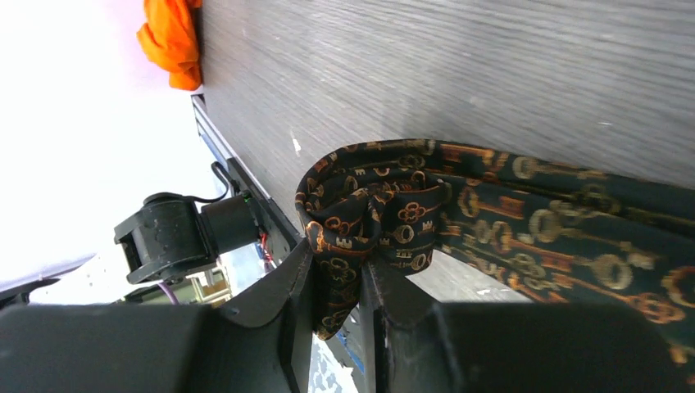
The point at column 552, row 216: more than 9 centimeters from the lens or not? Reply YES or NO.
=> YES
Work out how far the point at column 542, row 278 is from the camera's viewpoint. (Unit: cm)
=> That's 12.0 centimeters.
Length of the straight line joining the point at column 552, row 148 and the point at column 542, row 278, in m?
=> Approximately 0.044 meters.
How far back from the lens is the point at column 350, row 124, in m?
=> Somewhere near 0.215 meters.
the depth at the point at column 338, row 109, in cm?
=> It's 22.2 centimeters away.
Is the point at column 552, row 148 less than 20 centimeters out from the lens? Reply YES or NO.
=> YES
